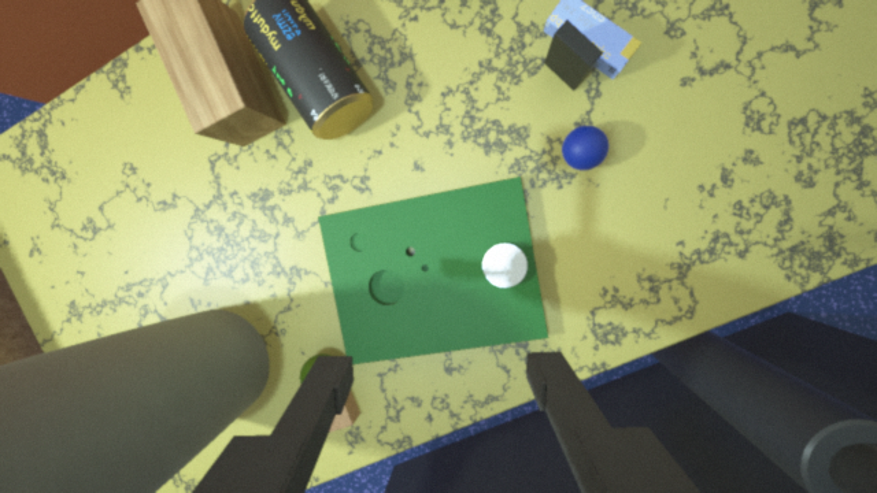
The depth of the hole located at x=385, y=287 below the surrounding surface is 0.01 m.
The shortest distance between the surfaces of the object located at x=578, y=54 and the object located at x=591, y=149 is 0.04 m.
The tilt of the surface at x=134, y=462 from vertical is 1 deg.
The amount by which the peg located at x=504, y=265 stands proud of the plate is 0.01 m.
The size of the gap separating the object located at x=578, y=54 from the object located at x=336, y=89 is 0.16 m.
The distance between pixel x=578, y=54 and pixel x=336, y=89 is 0.20 m.
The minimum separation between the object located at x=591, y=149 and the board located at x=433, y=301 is 0.04 m.
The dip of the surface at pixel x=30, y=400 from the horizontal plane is 89 deg.
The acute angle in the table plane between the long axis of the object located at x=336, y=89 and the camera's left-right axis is 56 deg.
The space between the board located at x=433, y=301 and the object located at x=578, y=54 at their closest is 0.09 m.
